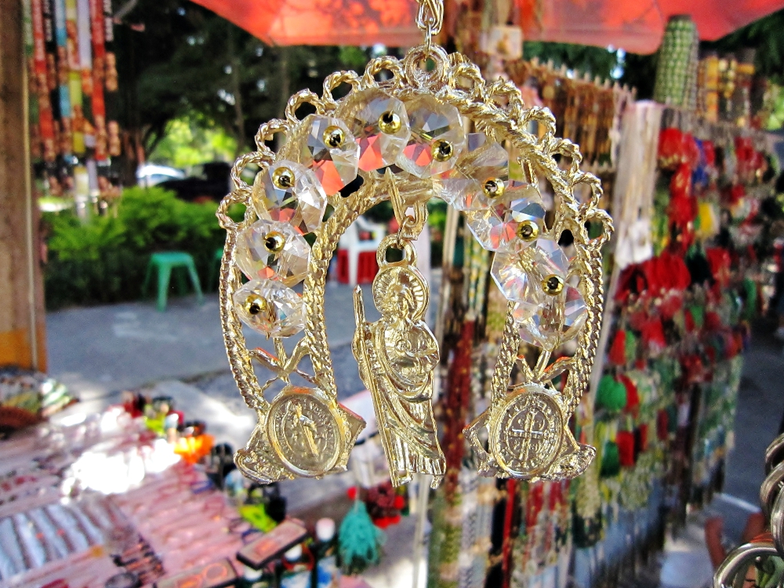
Question: What depth would a depth sensor at the camera report for the faceted glass bead at (x=379, y=128) in metres? Round it. Number only.
Answer: 0.11

Question: Camera-to-spot at (x=330, y=129) range in metres? Round it. Number only.
Answer: 0.11

Question: i need the depth for the braided gold rope frame
In metres, please. Round it. Number only.
Answer: 0.11

Question: Distance between the saint figurine pendant at (x=400, y=366) and the faceted glass bead at (x=379, y=128) please
In metres, please. Round it. Number only.
Answer: 0.04

Question: What's the range from the camera to the saint figurine pendant at (x=400, y=366) in metres? Round it. Number only.
Answer: 0.12

Question: Compute the norm of the vector from the spot at (x=335, y=446) to the braided gold rope frame at (x=499, y=127). In metres, please. Round it. Number only.
Answer: 0.06

Question: Where along the depth axis is the spot at (x=418, y=94), counting from the camera in metres? Round it. Number only.
Answer: 0.11

